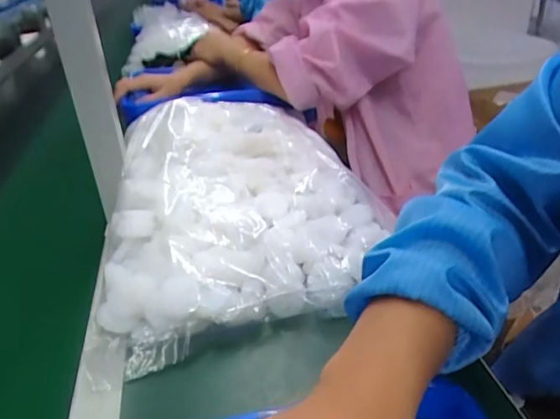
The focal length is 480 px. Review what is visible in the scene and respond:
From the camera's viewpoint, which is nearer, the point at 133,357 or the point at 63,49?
the point at 133,357

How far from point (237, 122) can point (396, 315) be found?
0.399 m

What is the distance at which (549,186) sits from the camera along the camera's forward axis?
329 mm

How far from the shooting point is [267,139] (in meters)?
0.602

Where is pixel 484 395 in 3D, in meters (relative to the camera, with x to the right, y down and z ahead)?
(0.174, 0.157, 0.405)

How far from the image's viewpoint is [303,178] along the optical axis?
0.548 metres

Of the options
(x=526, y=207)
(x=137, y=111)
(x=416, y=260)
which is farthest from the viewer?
(x=137, y=111)

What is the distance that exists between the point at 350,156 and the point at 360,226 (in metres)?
0.391

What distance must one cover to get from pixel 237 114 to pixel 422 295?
1.354 ft

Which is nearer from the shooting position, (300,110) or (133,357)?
(133,357)

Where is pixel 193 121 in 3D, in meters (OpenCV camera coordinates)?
(-0.116, -0.117, 0.642)

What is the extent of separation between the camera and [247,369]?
16.42 inches

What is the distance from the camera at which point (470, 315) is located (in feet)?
0.985

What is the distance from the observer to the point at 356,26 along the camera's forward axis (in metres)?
0.801

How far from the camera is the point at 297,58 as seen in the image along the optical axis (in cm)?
76.4

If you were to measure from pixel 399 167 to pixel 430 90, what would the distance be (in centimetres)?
17.1

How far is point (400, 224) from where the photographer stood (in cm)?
38.2

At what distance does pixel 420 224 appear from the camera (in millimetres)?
342

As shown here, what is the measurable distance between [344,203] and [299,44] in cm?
33.1

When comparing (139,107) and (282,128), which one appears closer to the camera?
(282,128)

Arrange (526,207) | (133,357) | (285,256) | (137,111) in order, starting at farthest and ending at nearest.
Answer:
(137,111), (285,256), (133,357), (526,207)

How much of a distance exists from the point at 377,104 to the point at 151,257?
601 millimetres

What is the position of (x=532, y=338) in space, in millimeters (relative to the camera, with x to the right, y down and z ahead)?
(209, 107, 396)
